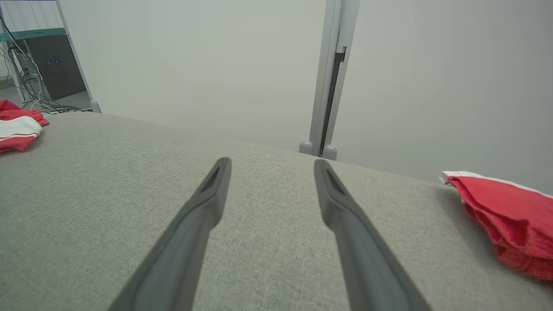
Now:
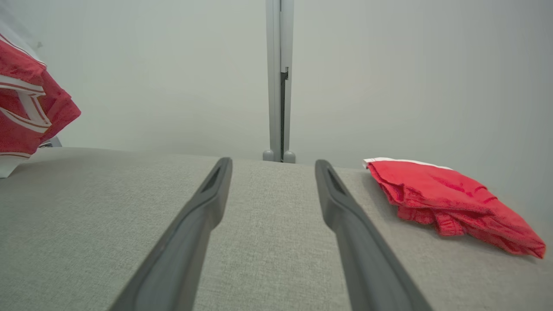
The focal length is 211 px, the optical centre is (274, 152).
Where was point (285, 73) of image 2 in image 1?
[341, 54]
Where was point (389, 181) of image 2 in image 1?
[491, 209]
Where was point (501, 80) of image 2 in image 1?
out of view
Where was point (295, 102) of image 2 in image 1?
[347, 89]
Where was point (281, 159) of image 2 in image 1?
[319, 153]
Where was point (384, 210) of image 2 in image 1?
[476, 247]
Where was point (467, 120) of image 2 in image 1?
out of view
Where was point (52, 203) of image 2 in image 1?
[70, 173]
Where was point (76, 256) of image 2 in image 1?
[80, 247]
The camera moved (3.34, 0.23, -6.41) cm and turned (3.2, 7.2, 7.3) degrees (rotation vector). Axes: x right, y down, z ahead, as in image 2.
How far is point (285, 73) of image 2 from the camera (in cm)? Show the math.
Match in image 1: (341, 54)
Lens distortion: small
With the camera's turn undone = (341, 54) rotated by (-3.2, -7.2, -7.3) degrees = (300, 65)
Disparity in x = 300 - 285 = 15 px
Pixels from centre = 300 - 274 = 26 px
Depth = (focal length · move right - pixels from centre · move ahead) / disparity = (211 · 3.34 - 26 · (-6.41)) / 15 = (704.74 - (-166.66)) / 15 = 871.4 / 15 = 58.1 cm
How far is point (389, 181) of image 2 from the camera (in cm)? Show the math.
Match in image 1: (491, 209)
Lens distortion: too large to triangulate
Estimated depth ≈ 26.8 cm
